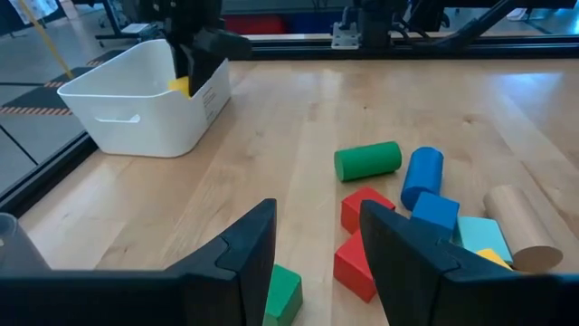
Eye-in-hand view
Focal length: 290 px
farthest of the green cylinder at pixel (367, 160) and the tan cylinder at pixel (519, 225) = green cylinder
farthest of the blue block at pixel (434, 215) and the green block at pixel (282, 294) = blue block
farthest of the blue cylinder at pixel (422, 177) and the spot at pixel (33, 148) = spot at pixel (33, 148)
